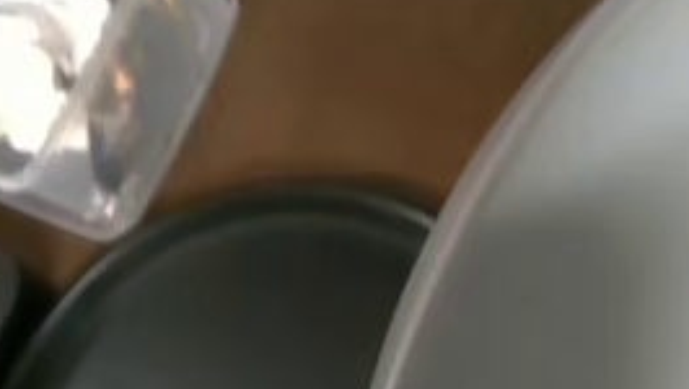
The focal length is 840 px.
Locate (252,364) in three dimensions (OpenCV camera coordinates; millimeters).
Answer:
(-52, 97, 475)

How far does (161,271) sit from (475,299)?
0.442 meters

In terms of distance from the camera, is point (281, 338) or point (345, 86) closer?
point (281, 338)

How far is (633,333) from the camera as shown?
0.111 meters

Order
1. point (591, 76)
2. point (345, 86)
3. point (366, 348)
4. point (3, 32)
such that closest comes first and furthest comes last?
point (591, 76) < point (366, 348) < point (345, 86) < point (3, 32)

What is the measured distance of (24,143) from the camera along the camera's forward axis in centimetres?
57.8

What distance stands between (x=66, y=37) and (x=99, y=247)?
5.85 inches

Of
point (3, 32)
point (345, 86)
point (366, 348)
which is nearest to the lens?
point (366, 348)

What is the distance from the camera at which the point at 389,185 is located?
488mm

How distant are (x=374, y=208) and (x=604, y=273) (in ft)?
1.193

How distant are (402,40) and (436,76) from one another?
0.035 metres

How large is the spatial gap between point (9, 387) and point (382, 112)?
0.282 metres

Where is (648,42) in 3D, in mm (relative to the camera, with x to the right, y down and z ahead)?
(34, -17, 94)

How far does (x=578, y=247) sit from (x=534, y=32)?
407 mm

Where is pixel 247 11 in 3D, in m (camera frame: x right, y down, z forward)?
(-0.065, -0.123, 0.573)

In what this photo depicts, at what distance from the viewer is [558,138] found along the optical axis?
0.312 ft

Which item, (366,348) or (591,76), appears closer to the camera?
(591,76)

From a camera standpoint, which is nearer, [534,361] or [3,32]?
[534,361]

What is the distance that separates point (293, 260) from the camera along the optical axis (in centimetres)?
48.8

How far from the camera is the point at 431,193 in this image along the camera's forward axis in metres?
0.478

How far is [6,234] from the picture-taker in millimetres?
581

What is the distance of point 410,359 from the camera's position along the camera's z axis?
0.310ft

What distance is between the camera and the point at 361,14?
0.538 metres
